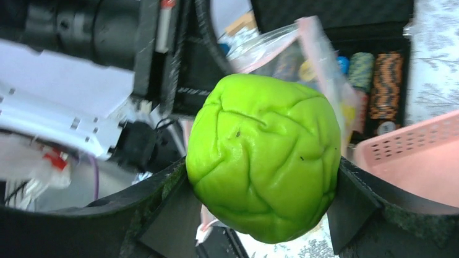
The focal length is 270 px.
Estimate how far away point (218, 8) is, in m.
0.751
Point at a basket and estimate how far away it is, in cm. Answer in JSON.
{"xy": [450, 158], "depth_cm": 36.8}
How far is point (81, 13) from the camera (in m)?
0.180
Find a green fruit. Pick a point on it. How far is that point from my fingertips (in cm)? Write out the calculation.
Where the fingertips would meet: at (263, 152), depth ≈ 14.9 cm
Green fruit: at (263, 159), depth ≈ 9.5 cm
Ahead = object depth - fingertip depth = 9.5 - 14.9 = -5.4 cm
Right of the fingertips ≈ 0.0 cm
Down from the fingertips ≈ -0.4 cm
Total distance = √(ahead² + right² + down²) = √((-5.4)² + 0.0² + (-0.4)²) = 5.4 cm
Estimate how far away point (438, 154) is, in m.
0.376
